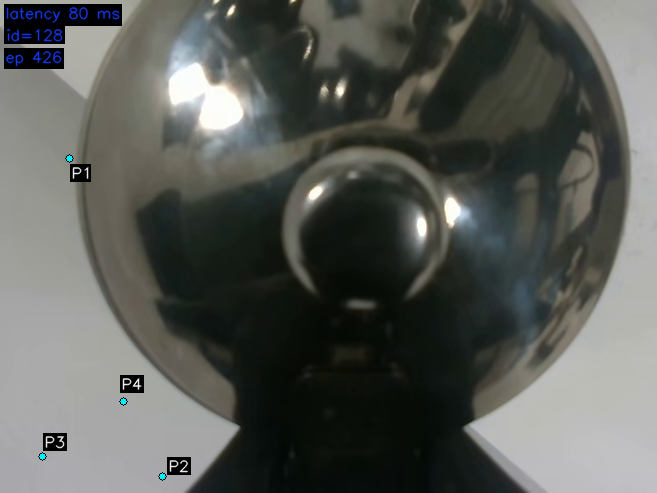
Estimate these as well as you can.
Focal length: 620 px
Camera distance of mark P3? 34.3cm
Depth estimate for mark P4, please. 36.4cm
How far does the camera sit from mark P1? 35.9cm
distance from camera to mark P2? 37.5cm
